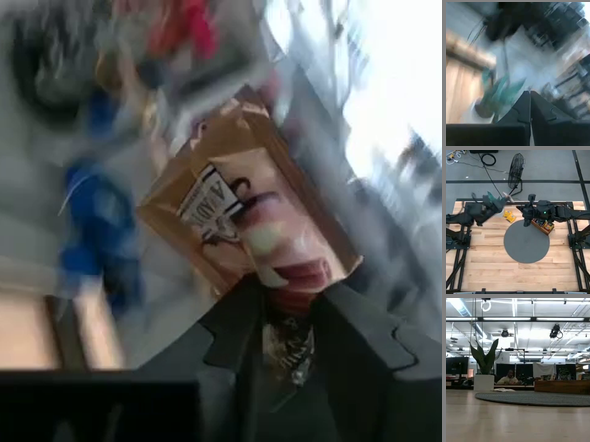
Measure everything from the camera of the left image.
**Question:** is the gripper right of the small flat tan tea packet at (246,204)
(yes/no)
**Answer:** Yes

